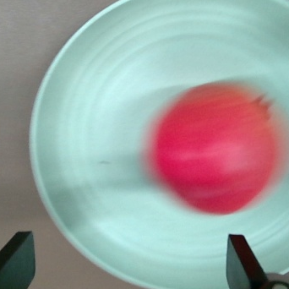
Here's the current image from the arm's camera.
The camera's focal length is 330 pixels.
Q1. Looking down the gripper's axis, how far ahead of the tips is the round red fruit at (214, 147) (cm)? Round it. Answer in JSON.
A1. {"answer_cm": 6}

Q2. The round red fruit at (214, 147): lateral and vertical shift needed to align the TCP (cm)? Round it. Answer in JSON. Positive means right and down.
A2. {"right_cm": 5, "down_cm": -3}

